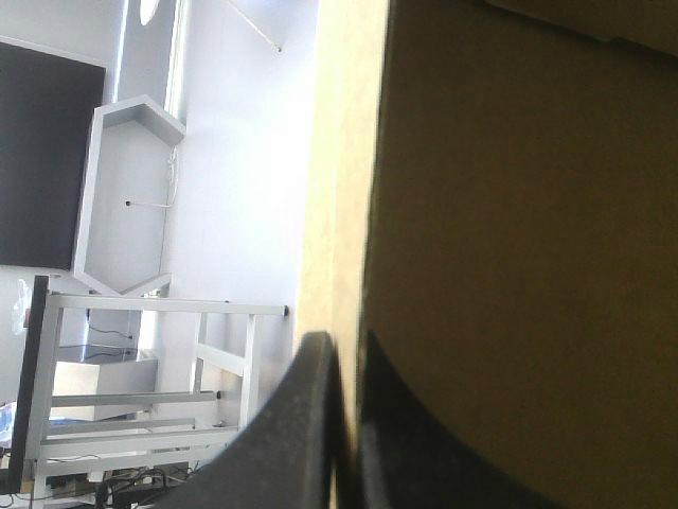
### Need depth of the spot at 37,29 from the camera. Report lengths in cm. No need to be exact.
450 cm from the camera.

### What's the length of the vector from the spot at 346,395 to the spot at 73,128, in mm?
The distance is about 5057 mm.

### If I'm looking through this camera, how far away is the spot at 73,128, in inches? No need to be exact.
The camera is 179 in from the spot at 73,128.

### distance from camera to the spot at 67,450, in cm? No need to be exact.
About 205 cm.

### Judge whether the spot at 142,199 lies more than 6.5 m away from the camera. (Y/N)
N

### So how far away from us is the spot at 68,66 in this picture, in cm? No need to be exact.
The spot at 68,66 sits about 459 cm away.

